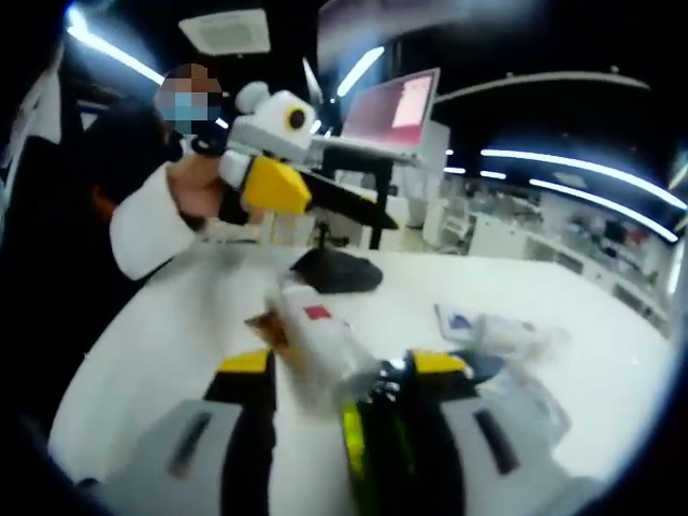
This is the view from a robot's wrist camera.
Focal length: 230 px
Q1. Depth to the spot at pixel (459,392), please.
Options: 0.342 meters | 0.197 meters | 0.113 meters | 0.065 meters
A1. 0.065 meters

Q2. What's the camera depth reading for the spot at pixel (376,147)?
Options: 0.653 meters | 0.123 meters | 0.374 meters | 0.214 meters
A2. 0.374 meters

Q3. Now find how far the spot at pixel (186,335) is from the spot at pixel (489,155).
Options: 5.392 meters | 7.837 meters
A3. 5.392 meters

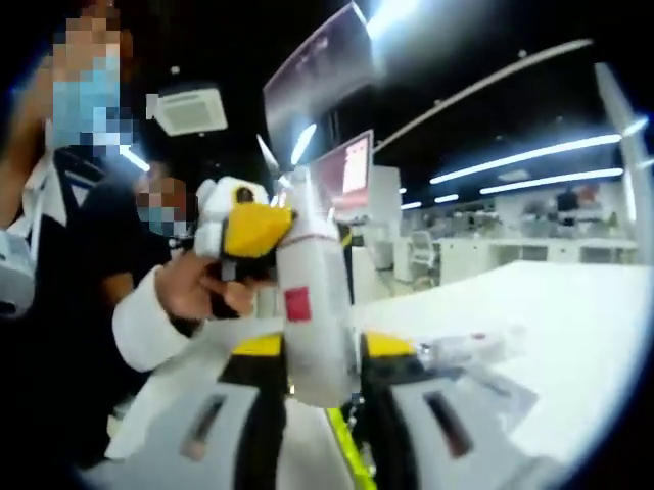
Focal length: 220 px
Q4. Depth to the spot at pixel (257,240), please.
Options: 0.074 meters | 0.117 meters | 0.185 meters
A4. 0.117 meters

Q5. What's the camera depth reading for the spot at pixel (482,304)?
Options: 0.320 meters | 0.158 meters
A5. 0.320 meters

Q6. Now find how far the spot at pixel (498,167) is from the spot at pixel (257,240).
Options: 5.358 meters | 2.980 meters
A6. 5.358 meters

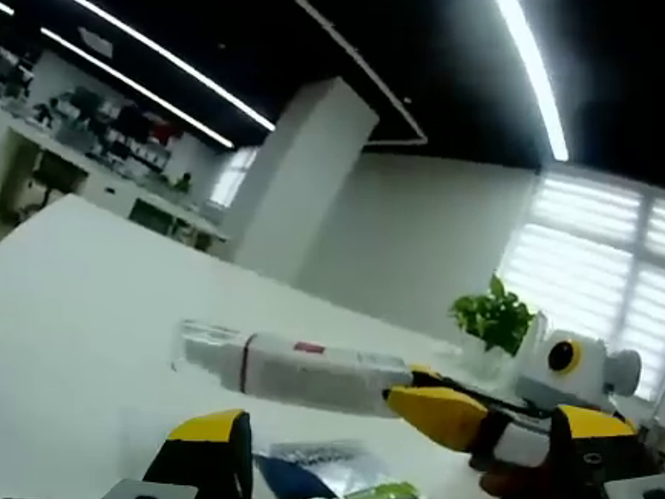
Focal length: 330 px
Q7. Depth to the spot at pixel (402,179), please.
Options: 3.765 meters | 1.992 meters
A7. 3.765 meters

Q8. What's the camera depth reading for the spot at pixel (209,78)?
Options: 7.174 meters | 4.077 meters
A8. 4.077 meters

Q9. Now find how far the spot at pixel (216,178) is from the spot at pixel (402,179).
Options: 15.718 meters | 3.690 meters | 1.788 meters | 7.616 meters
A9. 3.690 meters

